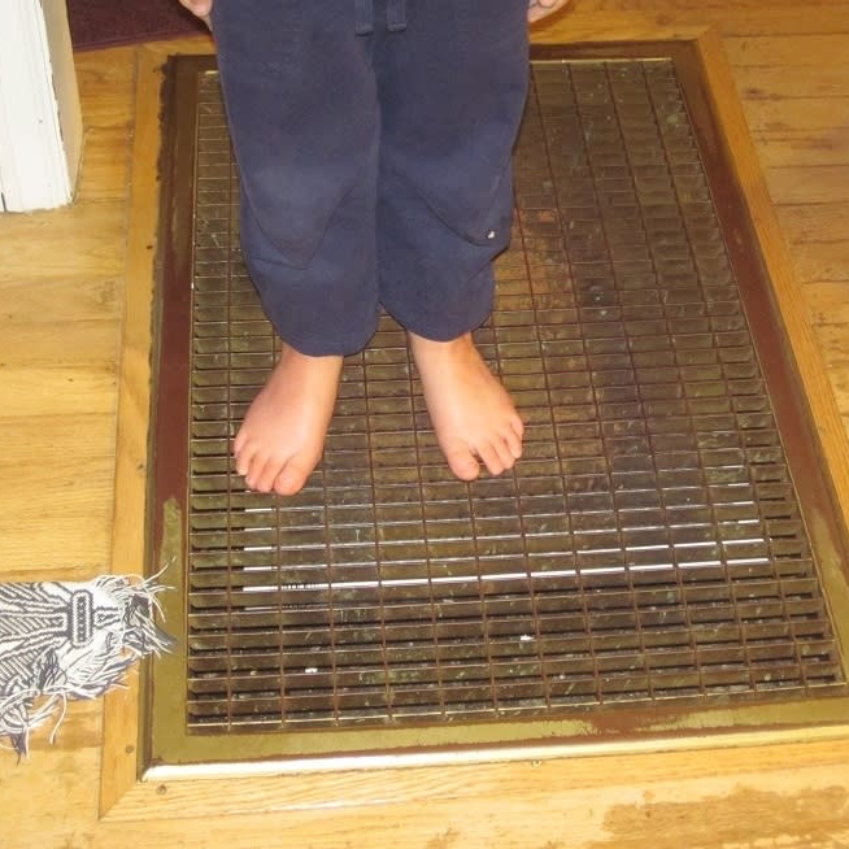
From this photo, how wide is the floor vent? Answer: About 61 centimeters
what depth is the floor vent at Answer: About 203 centimeters
